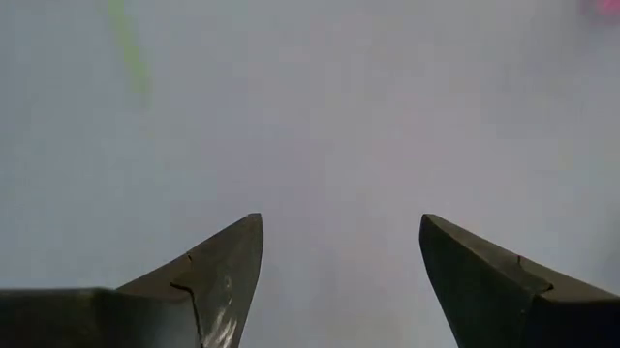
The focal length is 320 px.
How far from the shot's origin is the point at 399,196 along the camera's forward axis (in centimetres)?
23.2

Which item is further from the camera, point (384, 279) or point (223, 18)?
point (223, 18)

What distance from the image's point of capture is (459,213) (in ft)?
0.746

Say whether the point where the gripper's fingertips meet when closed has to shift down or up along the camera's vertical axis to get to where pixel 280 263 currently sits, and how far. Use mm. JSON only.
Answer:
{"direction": "down", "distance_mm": 45}

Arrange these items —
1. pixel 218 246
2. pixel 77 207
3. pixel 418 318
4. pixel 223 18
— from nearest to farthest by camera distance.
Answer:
pixel 218 246
pixel 418 318
pixel 77 207
pixel 223 18

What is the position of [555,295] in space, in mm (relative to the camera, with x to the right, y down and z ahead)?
(44, 22, 57)

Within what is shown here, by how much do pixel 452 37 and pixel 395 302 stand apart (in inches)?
8.40

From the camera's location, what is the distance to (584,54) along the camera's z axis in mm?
247

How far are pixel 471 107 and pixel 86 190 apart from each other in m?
0.307

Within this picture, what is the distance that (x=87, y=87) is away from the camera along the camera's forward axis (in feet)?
0.847

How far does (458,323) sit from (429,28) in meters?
0.244

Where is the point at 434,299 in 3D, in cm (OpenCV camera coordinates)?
(8.4, 8.6, 21.7)

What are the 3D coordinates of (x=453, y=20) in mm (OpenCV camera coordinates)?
(115, -129, 256)

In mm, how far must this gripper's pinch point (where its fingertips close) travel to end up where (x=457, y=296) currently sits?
41

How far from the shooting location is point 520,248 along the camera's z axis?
0.726ft

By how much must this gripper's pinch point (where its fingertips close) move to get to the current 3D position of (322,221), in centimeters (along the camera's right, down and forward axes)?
(-0.5, 1.5, 12.1)

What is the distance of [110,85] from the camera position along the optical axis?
258 millimetres

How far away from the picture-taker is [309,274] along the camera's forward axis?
223mm

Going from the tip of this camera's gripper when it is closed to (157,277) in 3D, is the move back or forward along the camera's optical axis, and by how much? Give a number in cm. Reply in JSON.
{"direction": "back", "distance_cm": 4.7}

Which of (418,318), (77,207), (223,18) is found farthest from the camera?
(223,18)

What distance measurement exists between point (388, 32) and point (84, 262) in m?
0.298

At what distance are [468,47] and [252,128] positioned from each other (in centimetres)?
18.6

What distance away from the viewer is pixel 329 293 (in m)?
0.220

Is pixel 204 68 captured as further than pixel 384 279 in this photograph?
Yes

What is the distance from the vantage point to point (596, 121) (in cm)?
23.7

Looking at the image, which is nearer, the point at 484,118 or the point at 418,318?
the point at 418,318

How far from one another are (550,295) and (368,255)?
0.171 metres
